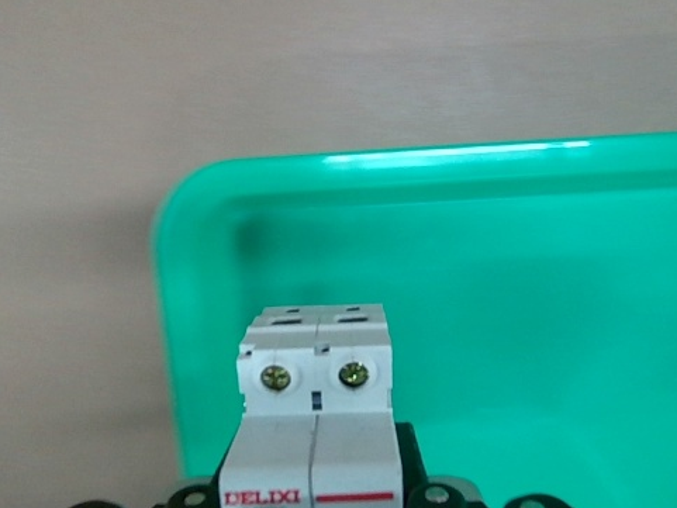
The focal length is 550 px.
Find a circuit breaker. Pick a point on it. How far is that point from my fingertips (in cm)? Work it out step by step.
Where the fingertips would meet: at (326, 450), depth ≈ 16.4 cm
Circuit breaker: at (314, 463), depth ≈ 11.3 cm
Ahead = object depth − fingertip depth = 11.3 − 16.4 = -5.1 cm
Right of the fingertips ≈ 0.1 cm
Down from the fingertips ≈ -1.6 cm
Straight-line distance = √(ahead² + right² + down²) = √((-5.1)² + 0.1² + (-1.6)²) = 5.3 cm
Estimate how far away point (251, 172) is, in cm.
21.3
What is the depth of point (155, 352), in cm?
25.7
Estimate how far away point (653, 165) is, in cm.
21.4
